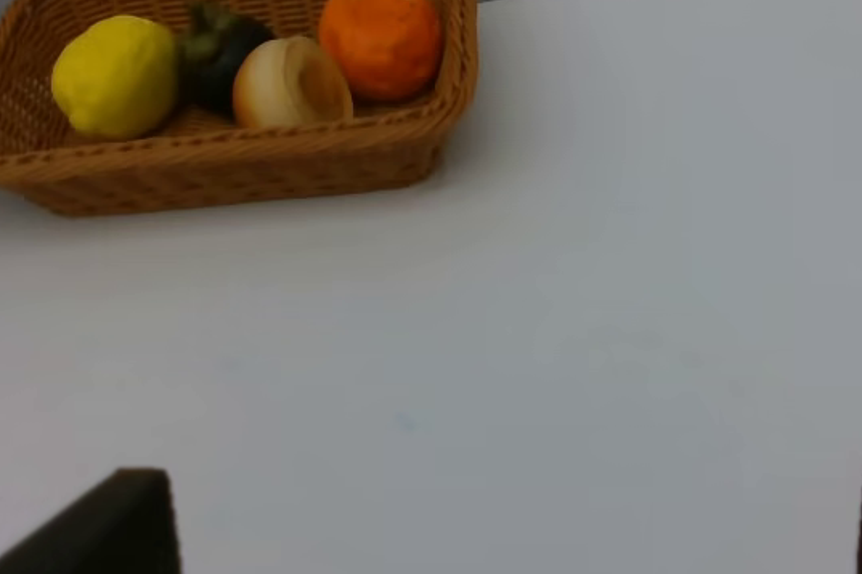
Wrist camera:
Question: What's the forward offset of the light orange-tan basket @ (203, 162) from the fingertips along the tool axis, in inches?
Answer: 15.1 inches

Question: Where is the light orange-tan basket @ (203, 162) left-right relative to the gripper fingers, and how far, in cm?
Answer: left by 13.6 centimetres

